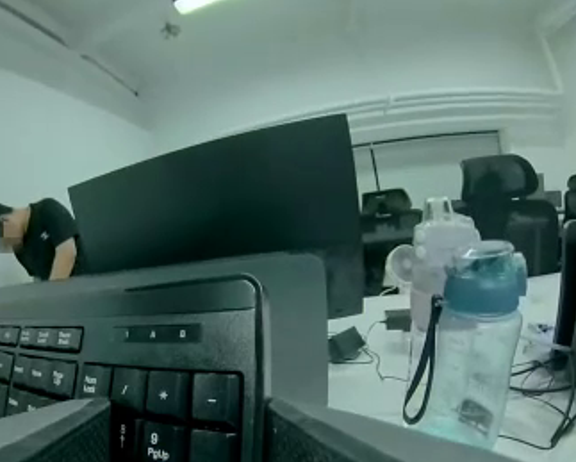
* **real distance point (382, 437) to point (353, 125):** 328 centimeters
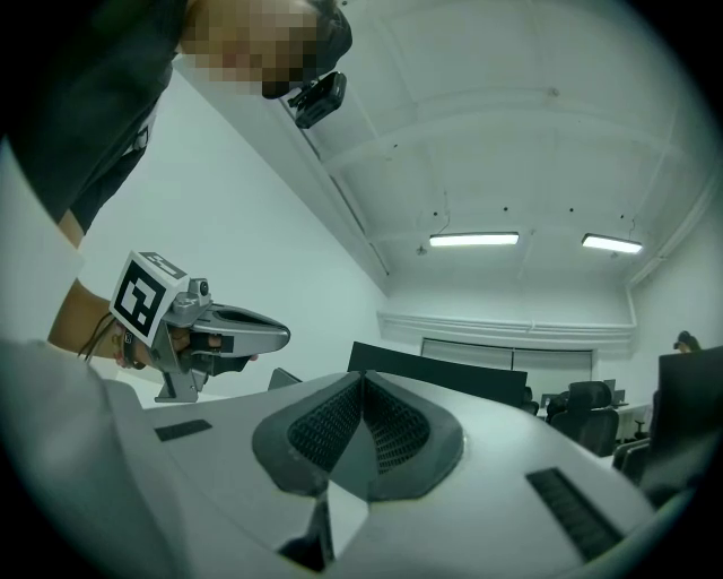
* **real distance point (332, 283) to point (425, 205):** 186 centimeters
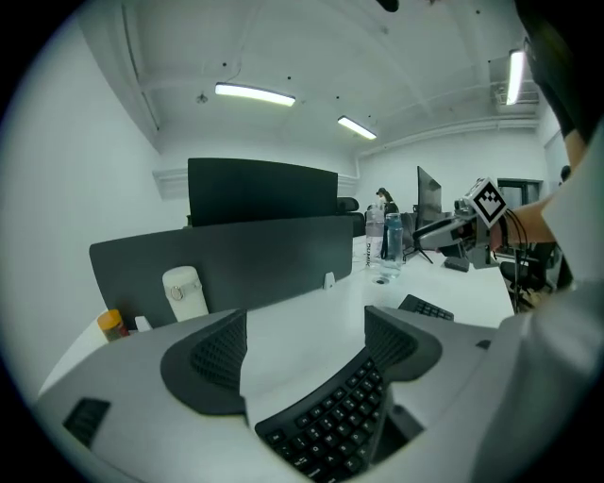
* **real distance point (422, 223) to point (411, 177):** 339 centimeters
